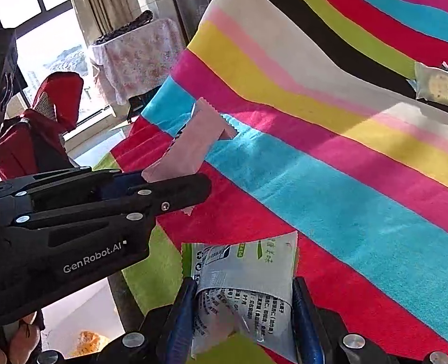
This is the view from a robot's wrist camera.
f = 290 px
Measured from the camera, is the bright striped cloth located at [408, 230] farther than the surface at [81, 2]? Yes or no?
no
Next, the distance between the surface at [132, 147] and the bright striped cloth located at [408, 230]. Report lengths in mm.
298 mm
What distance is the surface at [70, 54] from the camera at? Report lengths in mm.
2162 mm
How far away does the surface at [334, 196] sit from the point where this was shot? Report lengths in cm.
19.6 cm
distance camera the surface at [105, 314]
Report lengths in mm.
439 mm
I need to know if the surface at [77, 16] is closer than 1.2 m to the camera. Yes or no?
no
